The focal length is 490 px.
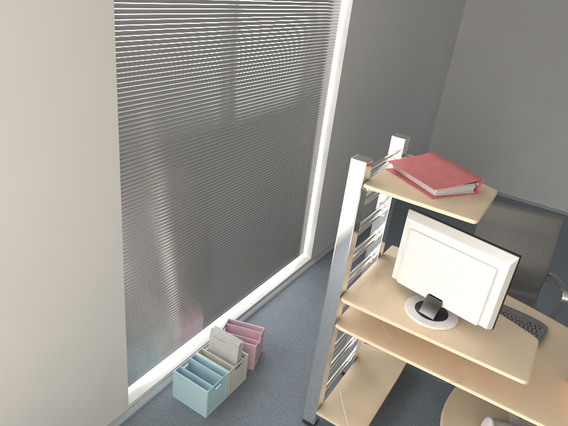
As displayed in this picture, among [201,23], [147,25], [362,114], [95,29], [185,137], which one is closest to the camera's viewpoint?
[95,29]

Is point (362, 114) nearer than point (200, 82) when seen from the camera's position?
No

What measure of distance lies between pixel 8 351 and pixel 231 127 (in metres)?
1.51

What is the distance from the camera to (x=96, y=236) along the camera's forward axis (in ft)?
6.72

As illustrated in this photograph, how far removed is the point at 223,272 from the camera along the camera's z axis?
316 cm

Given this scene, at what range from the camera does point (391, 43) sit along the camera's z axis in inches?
163

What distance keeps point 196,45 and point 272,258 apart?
1.84m

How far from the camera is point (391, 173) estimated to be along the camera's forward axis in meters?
2.19

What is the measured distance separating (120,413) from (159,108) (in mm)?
1606

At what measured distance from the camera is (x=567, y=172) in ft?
18.8

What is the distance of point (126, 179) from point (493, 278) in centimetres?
163

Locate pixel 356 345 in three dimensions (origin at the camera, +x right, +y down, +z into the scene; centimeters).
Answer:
(43, 79, 295)

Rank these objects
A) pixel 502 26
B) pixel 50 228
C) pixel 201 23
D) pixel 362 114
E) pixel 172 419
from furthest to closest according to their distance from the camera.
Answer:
pixel 502 26, pixel 362 114, pixel 172 419, pixel 201 23, pixel 50 228

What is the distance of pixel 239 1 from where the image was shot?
2438 mm

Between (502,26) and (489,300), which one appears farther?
(502,26)

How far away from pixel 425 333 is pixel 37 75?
180cm

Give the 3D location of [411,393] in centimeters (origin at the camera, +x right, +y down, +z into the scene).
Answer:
(78, 111, 302)

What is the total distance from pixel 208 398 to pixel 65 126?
63.5 inches

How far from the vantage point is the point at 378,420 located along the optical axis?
2809mm

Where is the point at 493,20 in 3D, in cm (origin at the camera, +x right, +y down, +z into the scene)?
(240, -220, 563)

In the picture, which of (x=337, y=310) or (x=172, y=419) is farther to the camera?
(x=172, y=419)

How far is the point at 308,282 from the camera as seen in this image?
3976 mm

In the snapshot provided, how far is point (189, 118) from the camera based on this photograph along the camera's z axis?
2.41 meters
